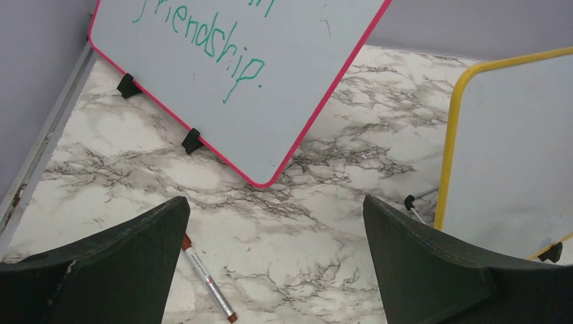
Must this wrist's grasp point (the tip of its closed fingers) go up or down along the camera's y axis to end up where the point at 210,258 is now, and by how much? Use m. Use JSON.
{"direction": "down", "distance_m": 0.095}

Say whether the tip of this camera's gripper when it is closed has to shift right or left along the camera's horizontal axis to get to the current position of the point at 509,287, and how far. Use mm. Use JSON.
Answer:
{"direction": "right", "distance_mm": 46}

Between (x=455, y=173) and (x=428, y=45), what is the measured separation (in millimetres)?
545

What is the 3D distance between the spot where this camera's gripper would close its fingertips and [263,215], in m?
0.26

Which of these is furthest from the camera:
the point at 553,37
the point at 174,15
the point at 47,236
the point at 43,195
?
the point at 553,37

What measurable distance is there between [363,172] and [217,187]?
0.23 meters

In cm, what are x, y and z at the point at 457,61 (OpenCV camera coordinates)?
(39.9, -24.8, 68.7)

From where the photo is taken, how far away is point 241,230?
38.4cm

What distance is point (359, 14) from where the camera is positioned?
0.31 metres

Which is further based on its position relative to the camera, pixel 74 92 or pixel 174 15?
pixel 74 92

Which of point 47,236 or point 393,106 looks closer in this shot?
point 47,236

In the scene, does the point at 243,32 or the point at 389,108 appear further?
the point at 389,108

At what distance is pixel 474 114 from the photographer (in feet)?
0.79

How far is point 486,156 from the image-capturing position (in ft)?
0.89

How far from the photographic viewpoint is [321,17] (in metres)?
0.33

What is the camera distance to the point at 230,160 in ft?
1.32

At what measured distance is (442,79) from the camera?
639 mm

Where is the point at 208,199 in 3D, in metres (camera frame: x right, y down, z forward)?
(-0.110, 0.046, 0.400)

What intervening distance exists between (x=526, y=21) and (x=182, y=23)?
0.72m

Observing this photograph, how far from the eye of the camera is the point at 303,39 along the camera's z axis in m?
0.34

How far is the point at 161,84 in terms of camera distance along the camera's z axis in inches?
17.19

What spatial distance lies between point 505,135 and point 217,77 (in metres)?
0.34

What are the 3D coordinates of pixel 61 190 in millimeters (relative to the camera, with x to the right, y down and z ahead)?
(-294, 32, 374)

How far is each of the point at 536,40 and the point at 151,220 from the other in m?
0.91

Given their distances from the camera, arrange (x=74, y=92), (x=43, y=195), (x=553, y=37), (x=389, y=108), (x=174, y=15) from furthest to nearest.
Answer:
(x=553, y=37)
(x=389, y=108)
(x=74, y=92)
(x=174, y=15)
(x=43, y=195)

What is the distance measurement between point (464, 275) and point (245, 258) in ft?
1.08

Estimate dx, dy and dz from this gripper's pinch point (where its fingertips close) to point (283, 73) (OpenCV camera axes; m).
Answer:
(0.000, -0.130, 0.206)
